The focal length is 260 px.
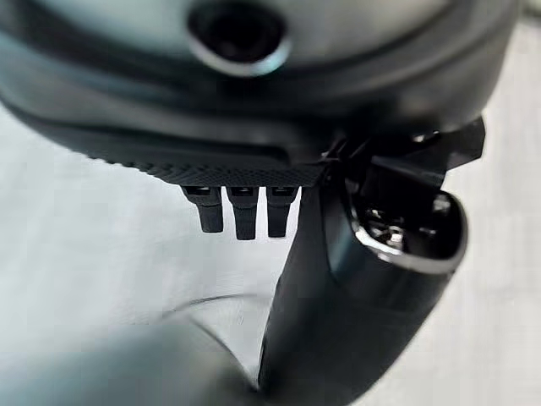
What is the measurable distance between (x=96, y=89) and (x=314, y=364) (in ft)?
0.304

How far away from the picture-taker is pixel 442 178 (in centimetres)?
6.0

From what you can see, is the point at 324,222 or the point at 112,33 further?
the point at 324,222

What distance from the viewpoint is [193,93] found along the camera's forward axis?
0.049 metres

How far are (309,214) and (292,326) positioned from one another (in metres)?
0.038

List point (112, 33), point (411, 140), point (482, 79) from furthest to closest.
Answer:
point (482, 79)
point (411, 140)
point (112, 33)

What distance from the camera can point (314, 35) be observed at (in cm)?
4.3

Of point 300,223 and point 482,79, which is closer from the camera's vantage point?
point 300,223

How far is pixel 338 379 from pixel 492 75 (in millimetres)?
175

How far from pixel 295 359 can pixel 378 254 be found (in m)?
0.054

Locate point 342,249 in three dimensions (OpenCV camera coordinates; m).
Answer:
(0.014, 0.009, 0.061)

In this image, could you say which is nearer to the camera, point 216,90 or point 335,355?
point 216,90

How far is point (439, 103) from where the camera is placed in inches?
2.26

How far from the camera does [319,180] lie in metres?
0.073

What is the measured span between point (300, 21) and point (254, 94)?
0.046 ft

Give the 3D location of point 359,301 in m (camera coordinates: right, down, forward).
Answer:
(0.019, 0.022, 0.064)

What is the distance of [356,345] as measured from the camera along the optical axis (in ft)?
0.242

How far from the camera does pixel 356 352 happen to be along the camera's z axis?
0.075 metres

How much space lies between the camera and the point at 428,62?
0.048 metres

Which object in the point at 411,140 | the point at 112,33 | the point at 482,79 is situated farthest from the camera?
the point at 482,79

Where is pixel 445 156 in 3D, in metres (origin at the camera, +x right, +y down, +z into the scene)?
(0.039, -0.014, 0.061)

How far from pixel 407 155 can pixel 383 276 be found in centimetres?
2.8

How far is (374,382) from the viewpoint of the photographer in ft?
0.282
